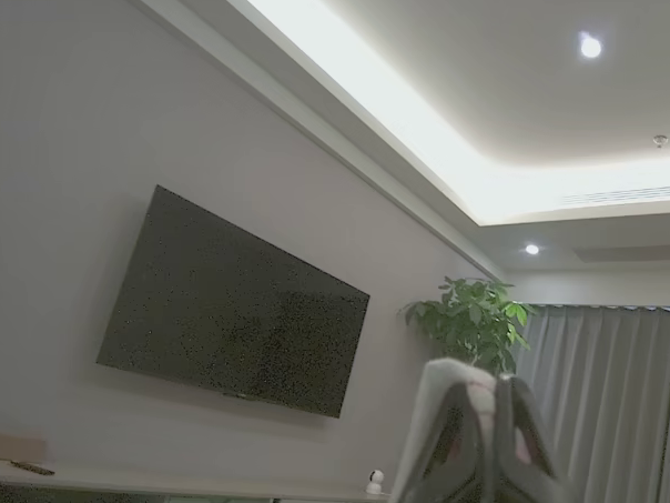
| closer to viewer the spot at (x=62, y=219) vs the spot at (x=206, y=170) | spot at (x=62, y=219) |
| measured depth of the spot at (x=296, y=459) (meters) | 2.80 |
| Distance (the spot at (x=62, y=219), the spot at (x=607, y=422)) (meters) | 3.17 |
| nearer the camera, the spot at (x=607, y=422) or the spot at (x=190, y=245) | spot at (x=190, y=245) |
| the spot at (x=268, y=73) distance to camera (meters) | 2.86 |
